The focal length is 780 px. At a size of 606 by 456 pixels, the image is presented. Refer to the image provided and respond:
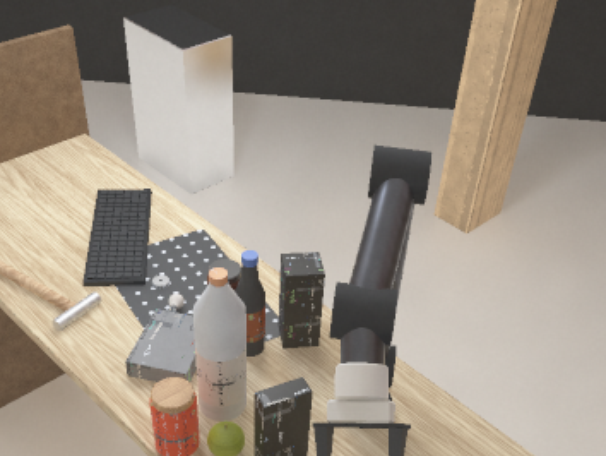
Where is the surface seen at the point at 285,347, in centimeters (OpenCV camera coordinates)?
(-3.6, 23.9, 155.3)

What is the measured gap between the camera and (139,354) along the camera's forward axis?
1469 millimetres

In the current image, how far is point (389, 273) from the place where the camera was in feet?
3.432

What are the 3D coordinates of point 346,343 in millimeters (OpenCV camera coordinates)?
(57, 151, 1010)

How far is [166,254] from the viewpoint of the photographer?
5.860 feet

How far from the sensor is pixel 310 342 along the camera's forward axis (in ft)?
5.101

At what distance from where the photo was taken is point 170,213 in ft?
6.293

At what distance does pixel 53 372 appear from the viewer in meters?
2.510

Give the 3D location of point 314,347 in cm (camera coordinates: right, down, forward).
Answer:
(2.3, 24.1, 156.4)

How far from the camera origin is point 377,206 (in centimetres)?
109.2

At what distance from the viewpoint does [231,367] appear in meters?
1.321

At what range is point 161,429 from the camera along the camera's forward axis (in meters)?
1.272
